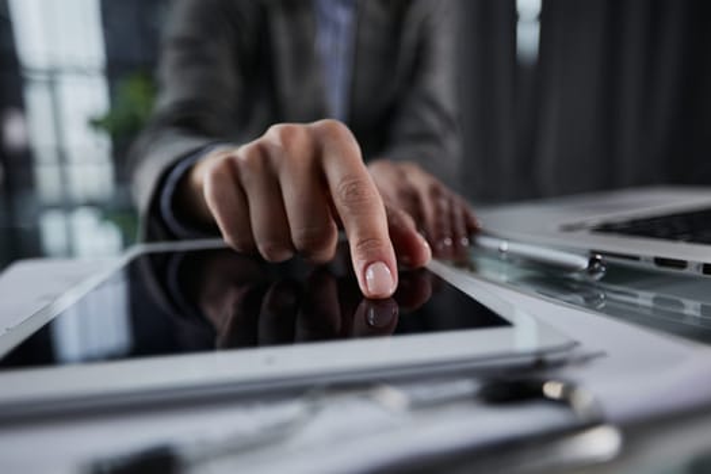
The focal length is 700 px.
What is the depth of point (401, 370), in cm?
34.9
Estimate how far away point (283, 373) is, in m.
0.347
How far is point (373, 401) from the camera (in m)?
0.338
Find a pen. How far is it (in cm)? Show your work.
Pixel: (543, 255)
Endpoints: (473, 239), (604, 268)
Span in pixels = sqrt((604 - 473)^2 + (268 - 239)^2) = 134 px
Real span ≈ 10.5 cm
Distance from the camera = focal length * real span / span in pixels = 700 * 10.5 / 134 = 54.9 cm
